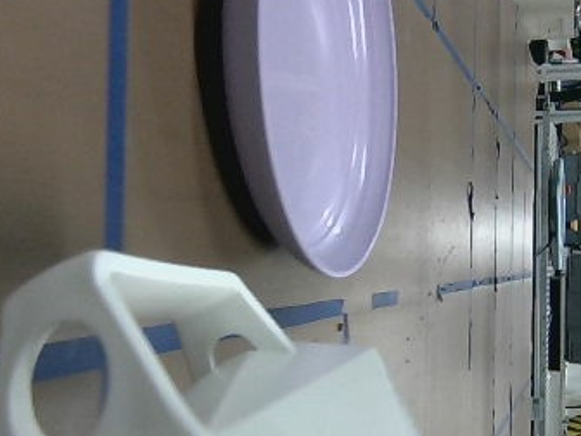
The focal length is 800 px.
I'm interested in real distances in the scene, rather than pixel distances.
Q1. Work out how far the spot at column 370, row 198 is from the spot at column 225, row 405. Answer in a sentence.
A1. The distance of the spot at column 370, row 198 from the spot at column 225, row 405 is about 314 millimetres.

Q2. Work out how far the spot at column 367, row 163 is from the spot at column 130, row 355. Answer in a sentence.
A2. The distance of the spot at column 367, row 163 from the spot at column 130, row 355 is about 340 millimetres.

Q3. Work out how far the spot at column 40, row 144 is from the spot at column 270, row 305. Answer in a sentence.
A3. The distance of the spot at column 40, row 144 from the spot at column 270, row 305 is about 165 millimetres.

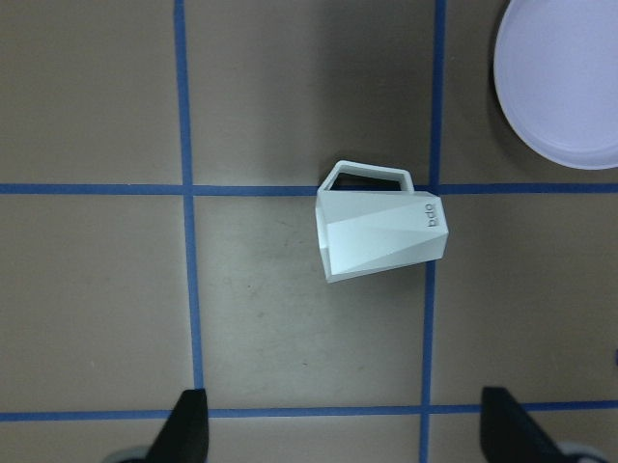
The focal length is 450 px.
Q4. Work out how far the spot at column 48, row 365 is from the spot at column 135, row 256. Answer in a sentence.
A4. The distance of the spot at column 48, row 365 from the spot at column 135, row 256 is about 147 millimetres.

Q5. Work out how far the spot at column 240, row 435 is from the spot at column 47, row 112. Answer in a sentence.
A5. The distance of the spot at column 240, row 435 from the spot at column 47, row 112 is about 370 millimetres.

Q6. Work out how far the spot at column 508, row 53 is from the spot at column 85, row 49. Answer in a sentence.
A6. The distance of the spot at column 508, row 53 from the spot at column 85, row 49 is about 395 millimetres.

